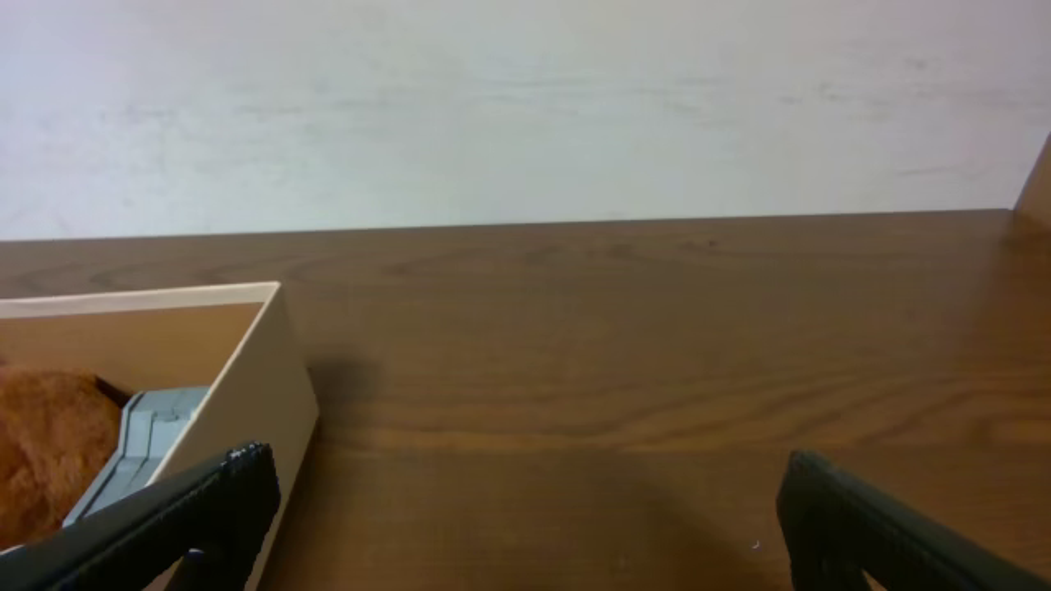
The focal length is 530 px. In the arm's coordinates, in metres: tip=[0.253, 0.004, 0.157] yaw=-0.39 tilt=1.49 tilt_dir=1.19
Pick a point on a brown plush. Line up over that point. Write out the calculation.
Brown plush: pixel (59, 417)
Going straight down, the gripper lands: below the picture
Gap right in the picture ~ -0.228 m
Gap up in the picture ~ 0.124 m
Picture right, in the arm's axes = (cos(yaw), sin(yaw)) = (cos(-0.39), sin(-0.39)) = (0.925, -0.380)
Picture up, in the arm's axes = (-sin(yaw), cos(yaw)) = (0.380, 0.925)
Move = gap right * picture right + gap up * picture up = -0.228 * (0.925, -0.380) + 0.124 * (0.380, 0.925) = (-0.164, 0.201) m
Target = tip + move = (0.253, 0.004) + (-0.164, 0.201) = (0.089, 0.205) m
Length of the move = sqrt((-0.164)**2 + 0.201**2) = 0.259 m
Lined up already (within 0.02 m)? 0.259 >= 0.02, so no
